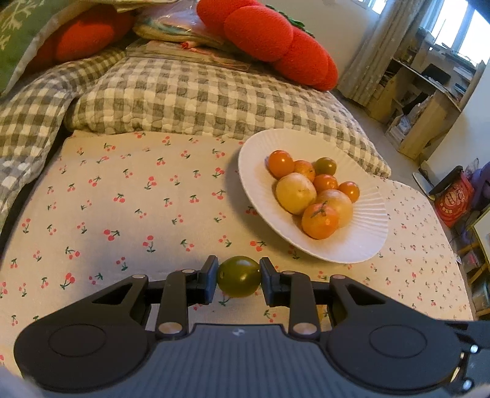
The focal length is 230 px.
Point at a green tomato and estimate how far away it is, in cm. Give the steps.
Location: (239, 275)
Edge pixels: (239, 255), (239, 298)
Span in the image = 298 - 255 = 43 px
Actual span ~ 2.8 cm
Distance from the camera = focal length * actual span / span in the image = 230 * 2.8 / 43 = 15.0 cm
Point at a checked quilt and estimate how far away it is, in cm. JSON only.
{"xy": [190, 98], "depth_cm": 28.8}
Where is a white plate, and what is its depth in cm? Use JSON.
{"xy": [364, 245], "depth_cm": 23.2}
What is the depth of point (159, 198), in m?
0.241
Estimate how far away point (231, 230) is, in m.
0.242
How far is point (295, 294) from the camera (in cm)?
8.1
